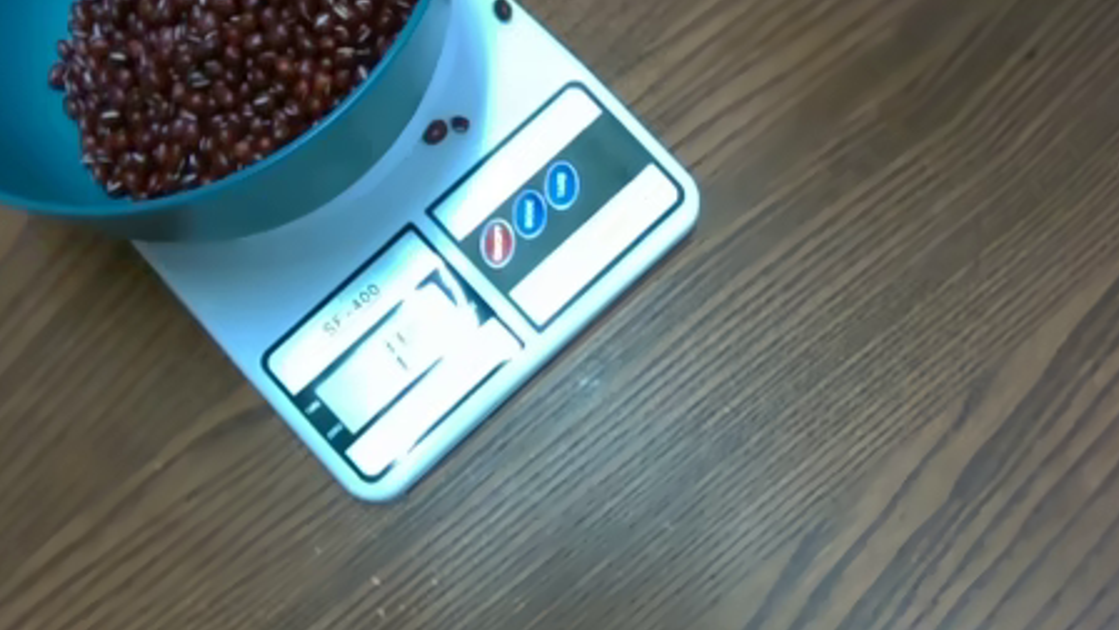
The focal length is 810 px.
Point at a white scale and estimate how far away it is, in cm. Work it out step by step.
Position in the image: (393, 308)
Edges: (253, 384), (595, 81)
Span in the image = √((595 - 253)² + (384 - 81)²) = 457 px
True span ≈ 15.1 cm
Distance from the camera = focal length × true span / span in the image = 810 × 15.1 / 457 = 26.8 cm
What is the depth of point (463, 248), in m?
0.266
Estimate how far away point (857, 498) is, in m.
0.260
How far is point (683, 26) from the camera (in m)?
0.294
